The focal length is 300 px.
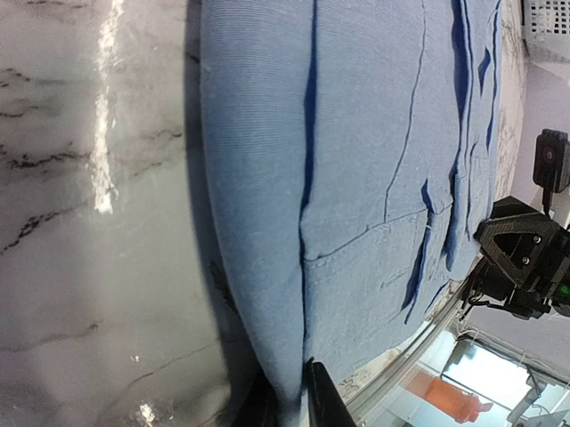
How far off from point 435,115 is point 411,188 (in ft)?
0.117

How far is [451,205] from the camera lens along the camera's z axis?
0.507 feet

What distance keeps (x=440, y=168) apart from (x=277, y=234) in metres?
0.103

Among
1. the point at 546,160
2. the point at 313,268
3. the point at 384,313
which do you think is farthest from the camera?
the point at 546,160

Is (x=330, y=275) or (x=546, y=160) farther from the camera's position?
(x=546, y=160)

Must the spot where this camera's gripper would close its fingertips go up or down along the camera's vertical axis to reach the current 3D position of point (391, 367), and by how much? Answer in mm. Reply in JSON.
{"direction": "down", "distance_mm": 72}

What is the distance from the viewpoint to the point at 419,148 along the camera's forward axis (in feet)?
0.348

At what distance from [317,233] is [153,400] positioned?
0.211 ft

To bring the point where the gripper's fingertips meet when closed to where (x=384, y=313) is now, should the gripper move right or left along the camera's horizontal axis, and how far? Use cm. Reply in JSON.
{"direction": "right", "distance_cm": 4.2}

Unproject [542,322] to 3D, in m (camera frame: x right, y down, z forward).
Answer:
(0.623, 0.254, 0.531)

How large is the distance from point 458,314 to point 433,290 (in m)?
0.310

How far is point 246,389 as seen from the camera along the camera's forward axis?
0.304 feet

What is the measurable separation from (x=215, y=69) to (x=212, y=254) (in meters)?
0.040

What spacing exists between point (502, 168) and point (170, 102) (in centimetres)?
45.8

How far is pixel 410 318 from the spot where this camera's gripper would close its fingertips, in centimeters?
9.6

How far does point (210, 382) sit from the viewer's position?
3.13 inches

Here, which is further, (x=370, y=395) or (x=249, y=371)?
(x=370, y=395)

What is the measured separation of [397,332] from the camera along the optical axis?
0.512 ft

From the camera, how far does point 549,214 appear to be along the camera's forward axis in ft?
0.677

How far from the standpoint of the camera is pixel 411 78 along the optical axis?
0.293 feet

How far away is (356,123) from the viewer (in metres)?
0.074

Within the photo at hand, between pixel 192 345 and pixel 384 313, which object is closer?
pixel 192 345

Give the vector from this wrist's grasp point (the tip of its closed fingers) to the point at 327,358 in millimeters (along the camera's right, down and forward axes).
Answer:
(12, -2, 9)

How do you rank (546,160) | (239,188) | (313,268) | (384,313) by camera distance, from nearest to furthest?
(239,188) < (313,268) < (384,313) < (546,160)

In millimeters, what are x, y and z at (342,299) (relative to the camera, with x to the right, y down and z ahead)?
(17, 26, 93)

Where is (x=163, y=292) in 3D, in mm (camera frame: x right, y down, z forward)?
(-28, 16, 61)

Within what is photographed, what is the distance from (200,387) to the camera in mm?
77
